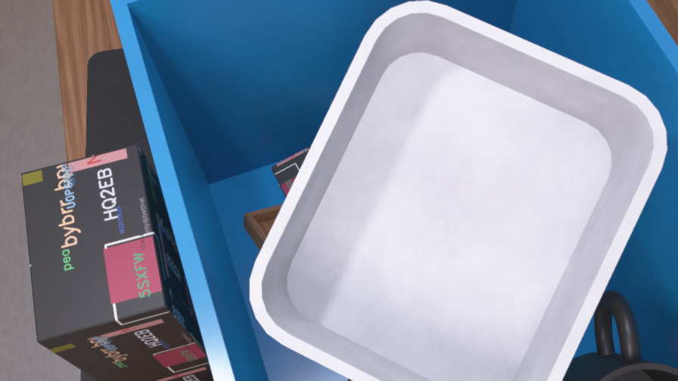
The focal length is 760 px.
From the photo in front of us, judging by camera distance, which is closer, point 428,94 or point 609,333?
point 428,94

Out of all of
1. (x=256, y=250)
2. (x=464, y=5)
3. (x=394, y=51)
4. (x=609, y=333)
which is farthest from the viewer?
(x=256, y=250)

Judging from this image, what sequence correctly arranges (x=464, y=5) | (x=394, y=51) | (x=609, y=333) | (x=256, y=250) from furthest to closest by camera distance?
(x=256, y=250) > (x=464, y=5) > (x=609, y=333) > (x=394, y=51)

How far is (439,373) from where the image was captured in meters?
0.391

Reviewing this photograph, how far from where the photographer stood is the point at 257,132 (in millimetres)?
557

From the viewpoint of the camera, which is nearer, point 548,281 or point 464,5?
point 548,281

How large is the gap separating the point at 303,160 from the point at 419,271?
0.185 m

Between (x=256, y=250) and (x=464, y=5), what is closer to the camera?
(x=464, y=5)

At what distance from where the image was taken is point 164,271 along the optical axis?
0.399 m

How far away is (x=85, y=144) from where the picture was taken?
624mm

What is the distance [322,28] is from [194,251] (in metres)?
0.196

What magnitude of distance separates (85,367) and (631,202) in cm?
30.3

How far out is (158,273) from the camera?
38.7cm

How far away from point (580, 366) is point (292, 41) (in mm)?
259

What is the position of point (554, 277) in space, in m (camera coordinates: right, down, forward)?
(0.110, 0.044, 0.389)

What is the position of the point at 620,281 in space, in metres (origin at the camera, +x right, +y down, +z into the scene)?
(0.188, 0.061, 0.509)

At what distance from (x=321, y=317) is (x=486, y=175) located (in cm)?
11.4

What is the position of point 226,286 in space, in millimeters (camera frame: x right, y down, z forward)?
(-64, 55, 434)

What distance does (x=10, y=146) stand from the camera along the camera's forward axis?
1.675 metres

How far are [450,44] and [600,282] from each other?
13.3 cm

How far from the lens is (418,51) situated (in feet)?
1.317

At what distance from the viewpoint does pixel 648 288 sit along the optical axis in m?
0.473

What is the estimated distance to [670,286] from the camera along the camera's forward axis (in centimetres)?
44.4
